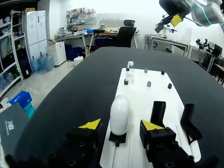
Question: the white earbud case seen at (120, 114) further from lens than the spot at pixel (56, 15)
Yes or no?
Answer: No

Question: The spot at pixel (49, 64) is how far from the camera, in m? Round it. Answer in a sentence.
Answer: The depth of the spot at pixel (49, 64) is 2.1 metres.

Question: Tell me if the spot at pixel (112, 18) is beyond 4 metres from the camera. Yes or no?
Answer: No

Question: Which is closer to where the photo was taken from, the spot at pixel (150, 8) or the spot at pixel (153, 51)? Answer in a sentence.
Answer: Checking the spot at pixel (150, 8) against the spot at pixel (153, 51), the one with less depth is the spot at pixel (153, 51).

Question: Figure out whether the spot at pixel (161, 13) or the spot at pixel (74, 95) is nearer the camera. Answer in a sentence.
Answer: Comparing the spot at pixel (74, 95) and the spot at pixel (161, 13), the smaller distance from the camera belongs to the spot at pixel (74, 95).

